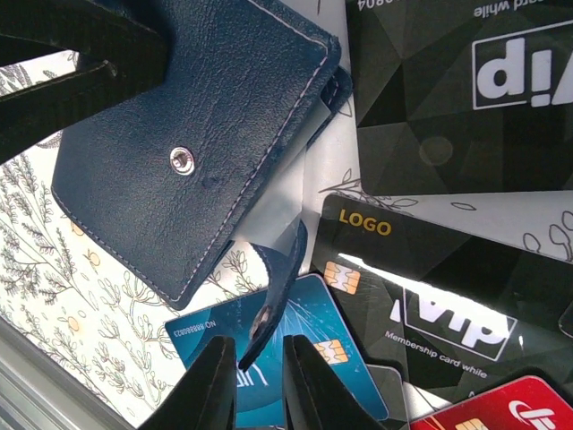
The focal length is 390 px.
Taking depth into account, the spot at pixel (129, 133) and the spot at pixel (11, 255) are 15.4 cm apart.
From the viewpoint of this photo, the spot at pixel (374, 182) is 10.8 cm away.
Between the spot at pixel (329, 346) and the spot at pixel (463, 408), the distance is 4.2 cm.
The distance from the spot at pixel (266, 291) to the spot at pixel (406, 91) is 7.9 cm.
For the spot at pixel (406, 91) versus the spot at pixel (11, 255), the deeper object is the spot at pixel (11, 255).
